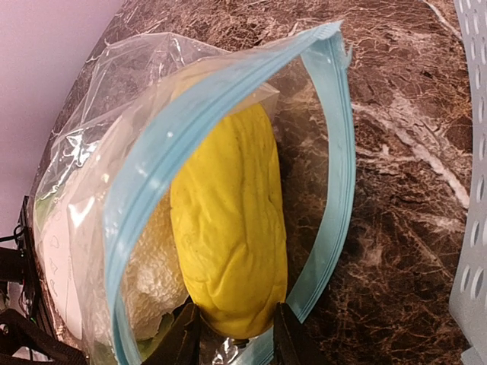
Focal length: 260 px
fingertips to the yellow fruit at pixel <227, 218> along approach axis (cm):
1
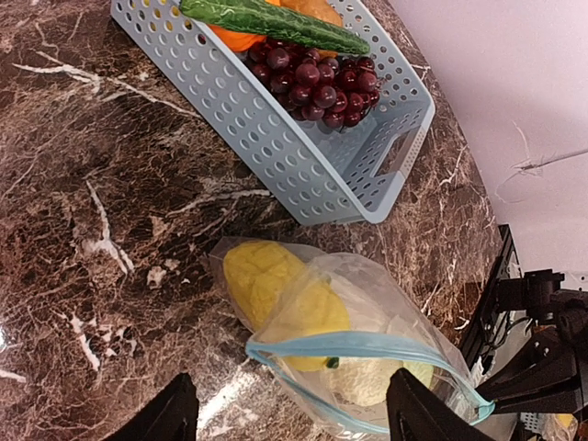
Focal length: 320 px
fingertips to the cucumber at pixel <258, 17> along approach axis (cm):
16
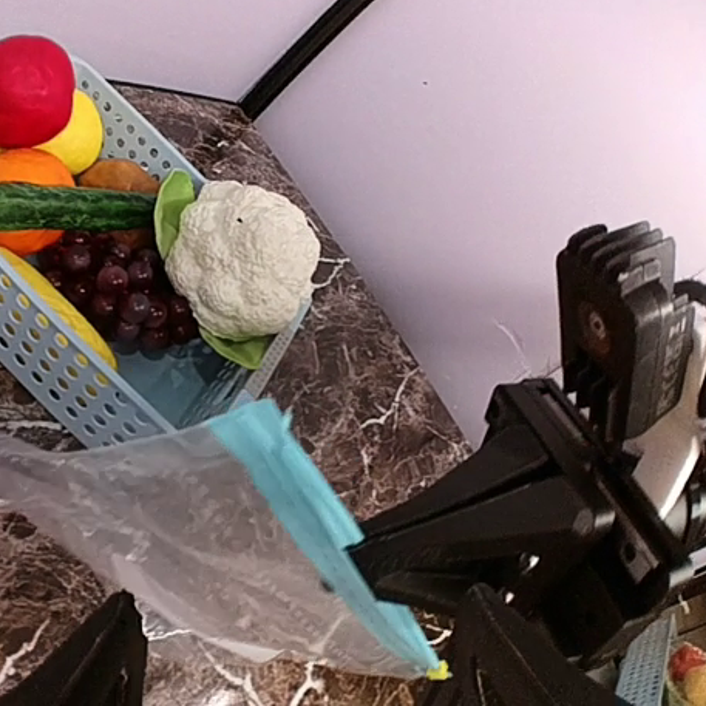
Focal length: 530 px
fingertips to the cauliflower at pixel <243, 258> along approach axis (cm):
26
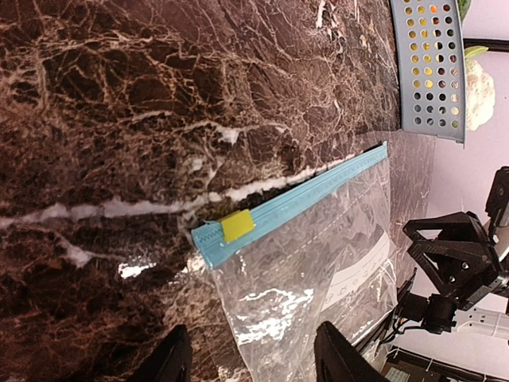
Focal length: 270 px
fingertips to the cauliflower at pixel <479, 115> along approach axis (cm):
25
